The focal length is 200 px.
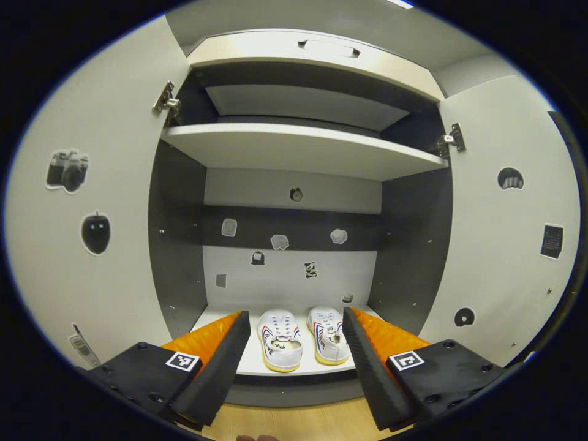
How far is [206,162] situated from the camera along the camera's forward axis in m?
0.419

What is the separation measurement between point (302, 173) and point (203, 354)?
50.5 cm

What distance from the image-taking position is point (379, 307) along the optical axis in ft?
1.592

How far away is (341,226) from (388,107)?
0.390m

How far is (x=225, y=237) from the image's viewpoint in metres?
0.498

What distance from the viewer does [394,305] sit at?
0.418 m

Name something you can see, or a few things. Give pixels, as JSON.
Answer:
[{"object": "handle", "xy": [326, 49]}]

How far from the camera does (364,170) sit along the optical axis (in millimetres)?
433

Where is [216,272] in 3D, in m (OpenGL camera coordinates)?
(-0.216, -0.165, -0.498)

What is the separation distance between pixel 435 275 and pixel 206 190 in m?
0.588

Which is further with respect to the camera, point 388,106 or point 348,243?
point 348,243

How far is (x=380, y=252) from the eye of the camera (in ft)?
1.726

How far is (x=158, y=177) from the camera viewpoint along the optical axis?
25.5cm

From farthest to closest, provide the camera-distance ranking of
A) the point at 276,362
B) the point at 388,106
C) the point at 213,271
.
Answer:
the point at 213,271
the point at 388,106
the point at 276,362

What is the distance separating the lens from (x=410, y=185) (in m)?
0.408

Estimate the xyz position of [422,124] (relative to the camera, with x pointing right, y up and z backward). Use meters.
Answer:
(0.295, 0.251, -0.325)

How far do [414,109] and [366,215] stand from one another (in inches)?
14.42

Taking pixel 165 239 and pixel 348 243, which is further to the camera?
pixel 348 243
